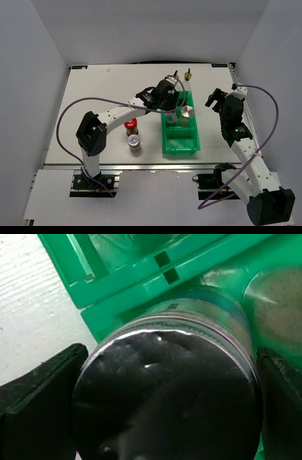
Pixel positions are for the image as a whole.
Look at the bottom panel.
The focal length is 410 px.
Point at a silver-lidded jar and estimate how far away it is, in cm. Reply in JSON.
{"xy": [166, 457], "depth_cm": 11.2}
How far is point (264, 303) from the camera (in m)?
0.26
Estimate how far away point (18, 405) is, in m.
0.09
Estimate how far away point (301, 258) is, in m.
0.30
